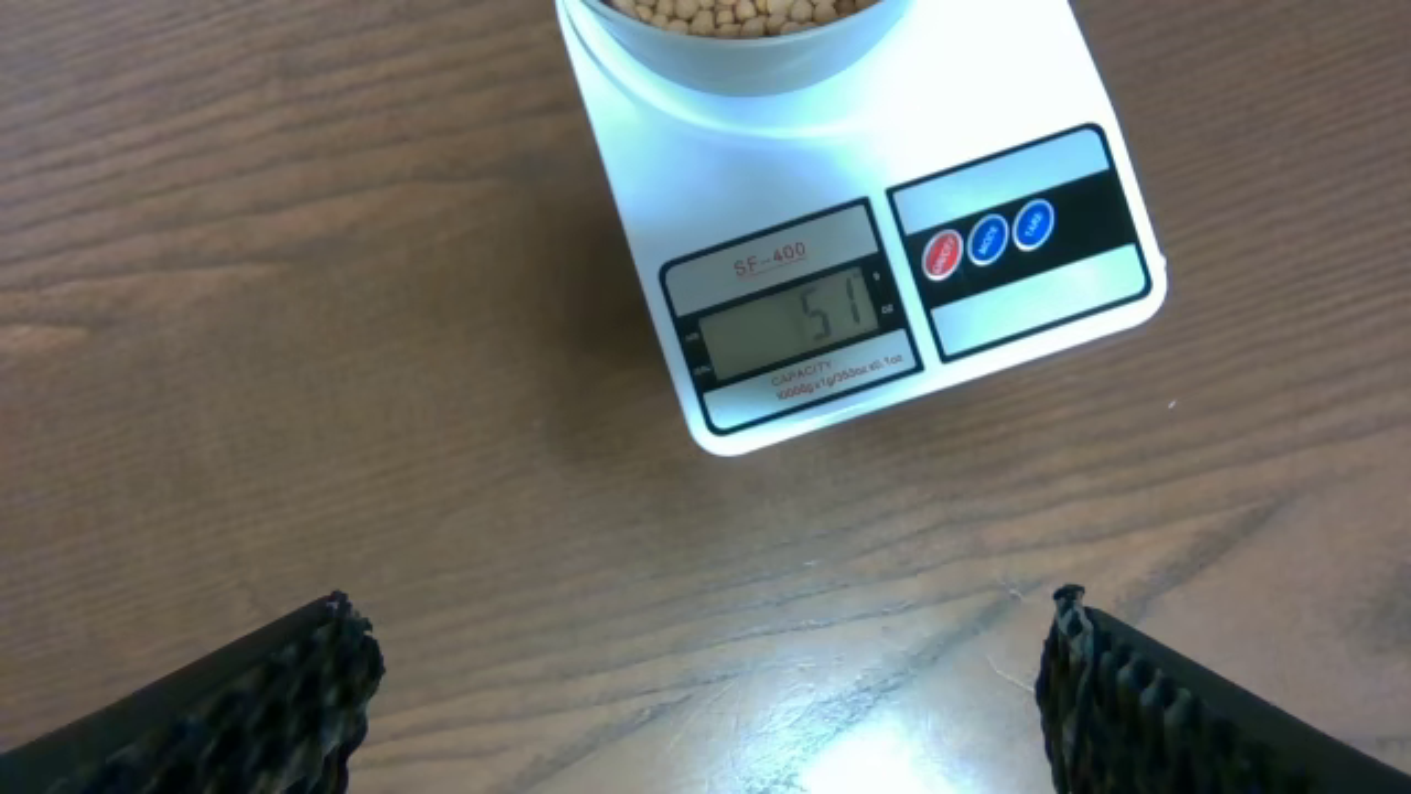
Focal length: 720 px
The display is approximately 20 millimeters in width.
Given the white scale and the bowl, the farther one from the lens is the white scale.
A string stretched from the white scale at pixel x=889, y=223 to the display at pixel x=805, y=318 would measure 38 millimeters.
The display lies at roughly 217 millimeters from the camera.
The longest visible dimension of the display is 51 millimeters.
